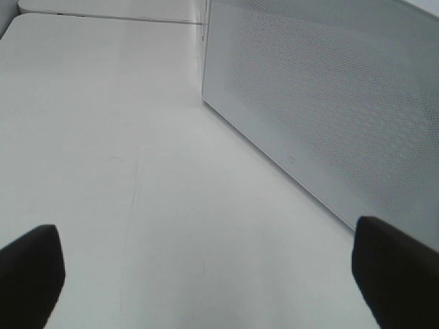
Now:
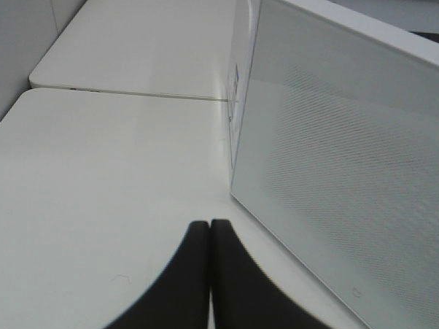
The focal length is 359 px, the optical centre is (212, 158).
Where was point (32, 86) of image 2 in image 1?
[21, 11]
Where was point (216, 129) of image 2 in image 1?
[191, 49]
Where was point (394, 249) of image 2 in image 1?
[314, 120]
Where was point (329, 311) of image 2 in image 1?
[274, 178]
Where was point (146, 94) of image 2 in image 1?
[127, 18]
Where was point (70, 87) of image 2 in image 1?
[57, 12]
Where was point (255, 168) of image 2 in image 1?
[219, 73]
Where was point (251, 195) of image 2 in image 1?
[217, 97]
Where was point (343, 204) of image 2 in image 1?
[281, 92]
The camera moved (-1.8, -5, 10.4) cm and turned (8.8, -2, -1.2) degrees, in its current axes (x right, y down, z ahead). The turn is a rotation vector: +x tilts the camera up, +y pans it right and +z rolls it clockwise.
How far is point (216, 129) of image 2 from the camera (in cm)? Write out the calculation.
Same point in image 1: (191, 49)
Lens distortion: small
With the camera's turn undone = (191, 49) rotated by (-8.8, 2, 1.2) degrees = (206, 107)
Disparity in y = 107 - 129 = -22 px
Pixels from centre = 107 - 158 = -51 px
Depth = (focal length × move down - pixels from centre × move ahead) / disparity = (359 × (-5) - (-51) × 10.4) / (-22) = (-1795 - (-530.4)) / (-22) = -1264.6 / (-22) = 57.5 cm
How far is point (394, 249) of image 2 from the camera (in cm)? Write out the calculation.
Same point in image 1: (314, 120)
Lens distortion: small
With the camera's turn undone = (314, 120) rotated by (-8.8, 2, 1.2) degrees = (327, 177)
Disparity in y = 177 - 249 = -72 px
Pixels from centre = 177 - 158 = 19 px
Depth = (focal length × move down - pixels from centre × move ahead) / disparity = (359 × (-5) - 19 × 10.4) / (-72) = (-1795 - 197.6) / (-72) = -1992.6 / (-72) = 27.7 cm
